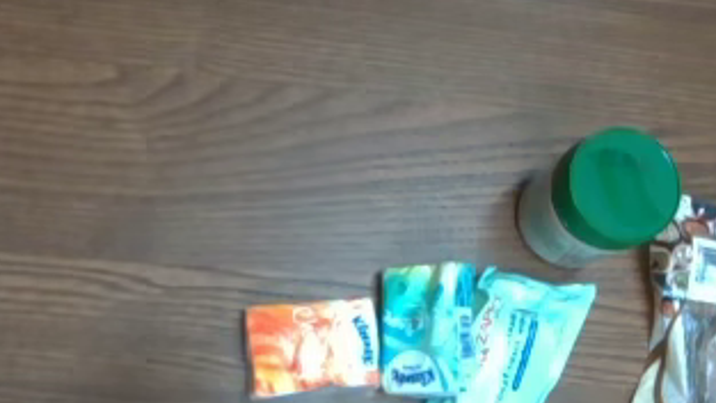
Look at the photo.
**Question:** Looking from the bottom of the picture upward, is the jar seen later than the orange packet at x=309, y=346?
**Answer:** Yes.

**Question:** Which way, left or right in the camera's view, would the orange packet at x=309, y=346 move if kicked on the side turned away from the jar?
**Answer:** Right.

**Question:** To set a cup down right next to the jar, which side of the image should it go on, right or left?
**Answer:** Right.

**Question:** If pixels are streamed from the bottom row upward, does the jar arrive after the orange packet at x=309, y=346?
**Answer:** Yes.

